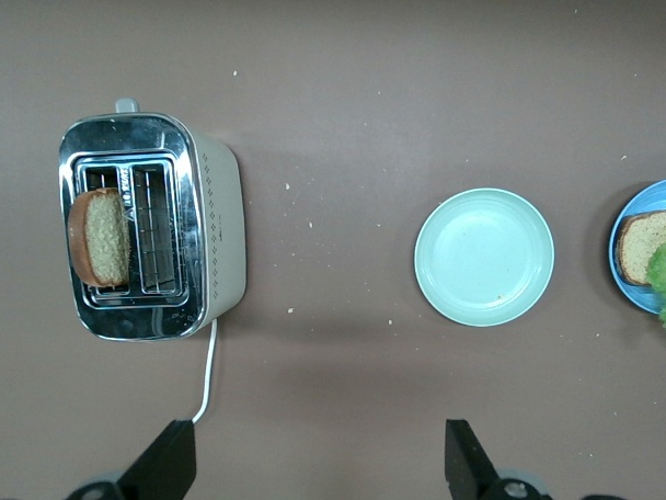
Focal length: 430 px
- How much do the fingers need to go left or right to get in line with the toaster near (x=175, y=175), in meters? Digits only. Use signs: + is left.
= 0.173
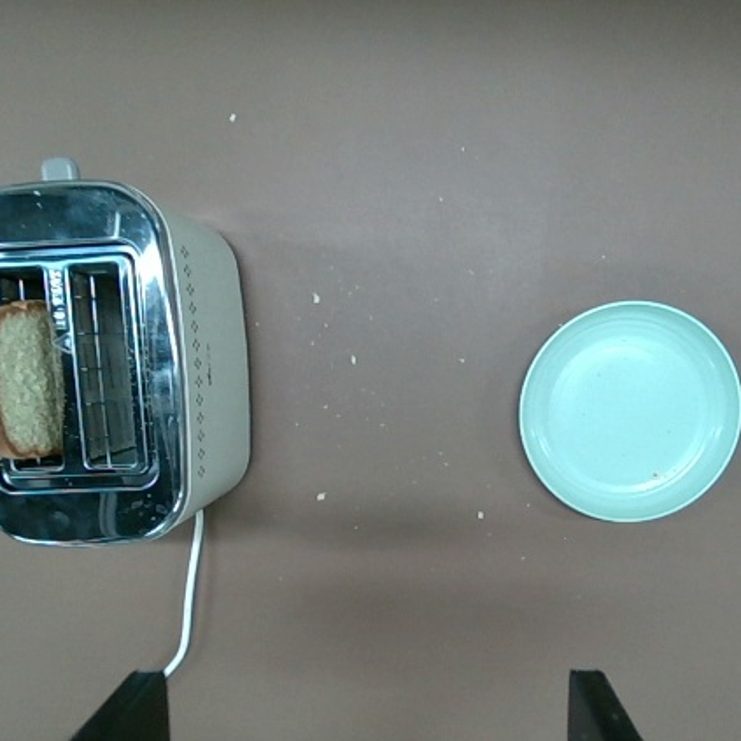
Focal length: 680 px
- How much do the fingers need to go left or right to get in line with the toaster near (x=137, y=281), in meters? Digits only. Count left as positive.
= 0.173
